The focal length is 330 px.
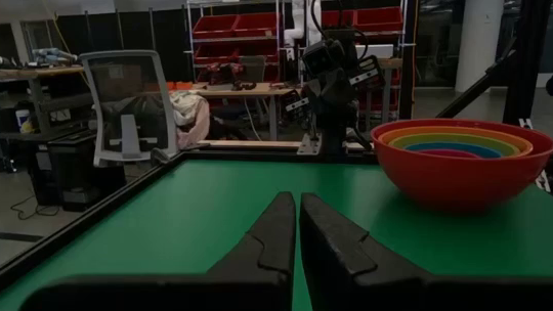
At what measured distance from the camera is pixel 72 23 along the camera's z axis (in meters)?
4.758

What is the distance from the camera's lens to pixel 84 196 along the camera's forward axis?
250.6 centimetres

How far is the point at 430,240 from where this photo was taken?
45.1 cm

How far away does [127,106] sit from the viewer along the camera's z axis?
80.26 inches

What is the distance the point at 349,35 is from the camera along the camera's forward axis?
2.081ft

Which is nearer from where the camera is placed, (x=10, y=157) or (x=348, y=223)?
(x=348, y=223)

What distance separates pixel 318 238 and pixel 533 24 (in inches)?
30.14

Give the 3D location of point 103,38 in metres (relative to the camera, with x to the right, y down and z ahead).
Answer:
(-2.497, -1.696, 4.731)

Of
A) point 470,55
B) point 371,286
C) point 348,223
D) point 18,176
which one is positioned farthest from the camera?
point 470,55

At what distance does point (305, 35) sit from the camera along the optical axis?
2.694 m

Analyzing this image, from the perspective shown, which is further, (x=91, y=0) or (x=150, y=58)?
(x=91, y=0)

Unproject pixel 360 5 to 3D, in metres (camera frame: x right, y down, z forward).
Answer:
(1.127, -2.001, 4.395)

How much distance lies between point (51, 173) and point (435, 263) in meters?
2.930

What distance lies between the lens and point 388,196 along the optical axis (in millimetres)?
588

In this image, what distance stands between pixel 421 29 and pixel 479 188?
16.168 feet

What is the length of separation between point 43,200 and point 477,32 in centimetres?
541.8

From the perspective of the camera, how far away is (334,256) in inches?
2.73

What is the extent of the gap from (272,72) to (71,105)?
7.174ft

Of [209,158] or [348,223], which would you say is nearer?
[348,223]

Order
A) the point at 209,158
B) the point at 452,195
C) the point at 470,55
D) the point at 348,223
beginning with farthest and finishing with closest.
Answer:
the point at 470,55, the point at 209,158, the point at 452,195, the point at 348,223

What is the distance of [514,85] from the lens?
655 mm

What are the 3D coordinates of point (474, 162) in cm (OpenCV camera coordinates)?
(25.9, 0.9, 43.3)

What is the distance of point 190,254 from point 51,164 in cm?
262.0
